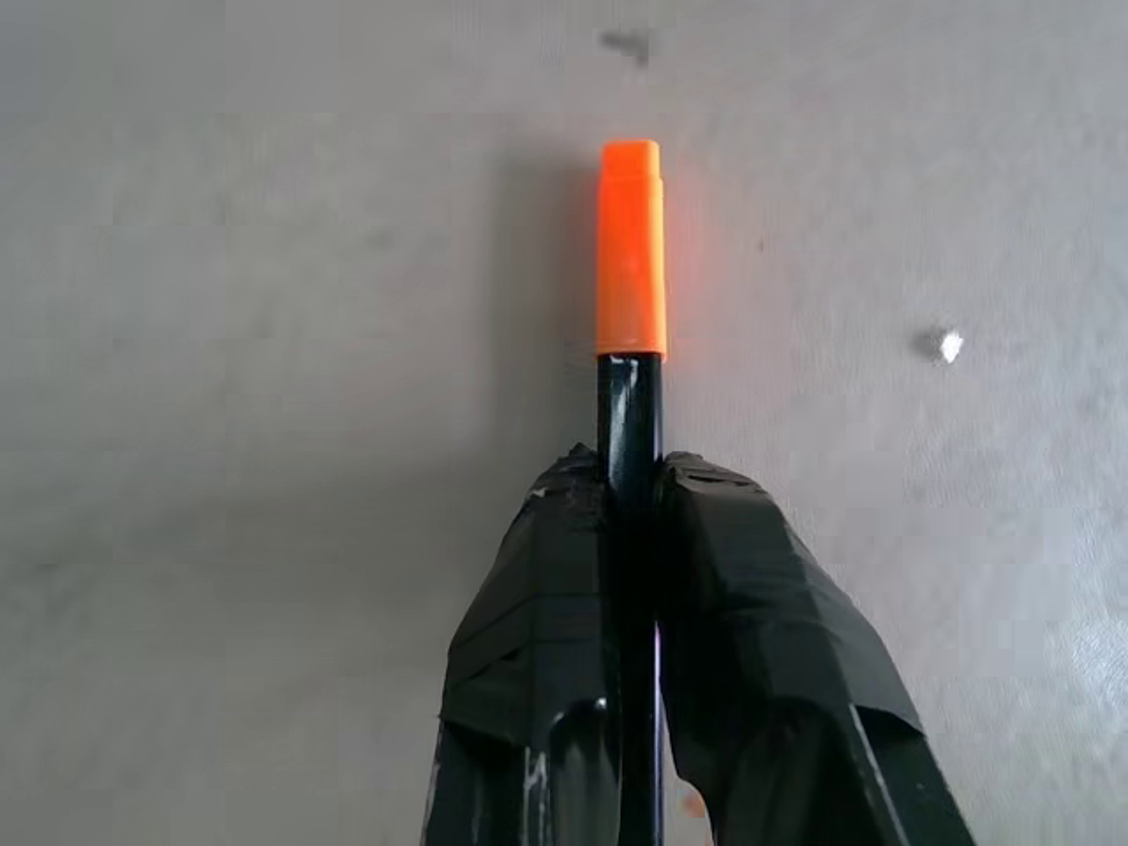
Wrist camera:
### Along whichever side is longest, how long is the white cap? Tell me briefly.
I can't answer that: there isn't a white cap in the photo.

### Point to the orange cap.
x=630, y=300

